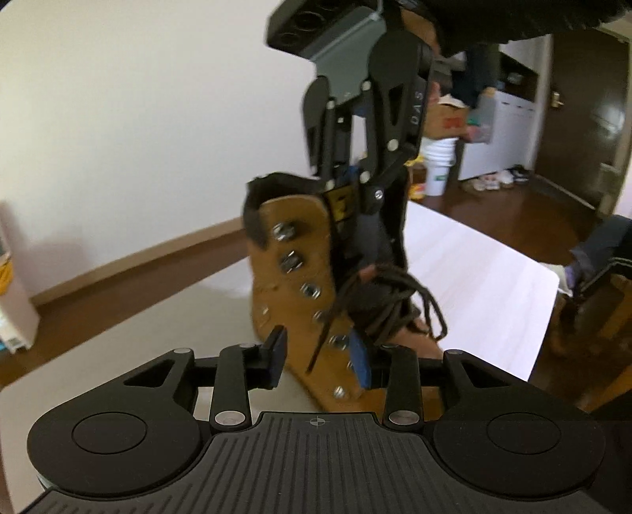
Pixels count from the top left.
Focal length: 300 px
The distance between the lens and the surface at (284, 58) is 126 centimeters.
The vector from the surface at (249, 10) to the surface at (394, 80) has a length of 144 centimeters.
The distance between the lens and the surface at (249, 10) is 101 centimeters.
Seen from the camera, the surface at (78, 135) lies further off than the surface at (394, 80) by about 77 centimeters.
